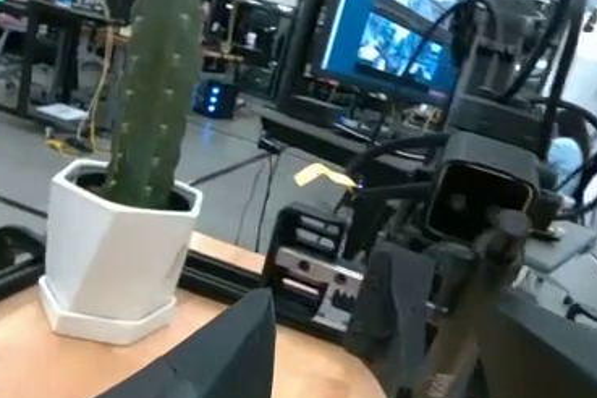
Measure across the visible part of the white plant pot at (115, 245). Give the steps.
Actual span ≈ 12.3 cm
Edge pixels: (47, 239), (180, 273)
Apparent span = √((180 - 47)² + (273 - 239)²) = 137 px
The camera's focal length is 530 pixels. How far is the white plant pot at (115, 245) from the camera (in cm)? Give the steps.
Depth = focal length × actual span / apparent span = 530 × 12.3 / 137 = 47.6 cm
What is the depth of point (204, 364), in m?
0.071
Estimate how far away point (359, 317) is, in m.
0.248
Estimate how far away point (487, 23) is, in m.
0.438
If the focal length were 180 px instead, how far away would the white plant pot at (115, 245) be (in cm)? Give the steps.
Depth = focal length × actual span / apparent span = 180 × 12.3 / 137 = 16.2 cm
